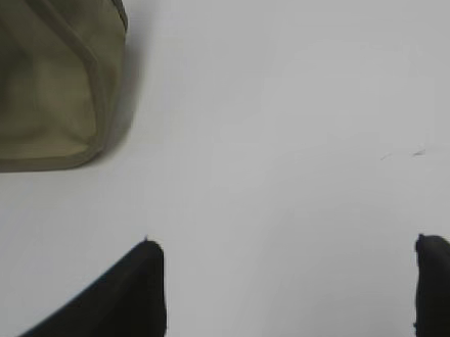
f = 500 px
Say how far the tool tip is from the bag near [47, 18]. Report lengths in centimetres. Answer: 26 centimeters
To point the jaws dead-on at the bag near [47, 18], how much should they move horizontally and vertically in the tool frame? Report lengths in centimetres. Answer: 14 centimeters to the left, 3 centimeters up
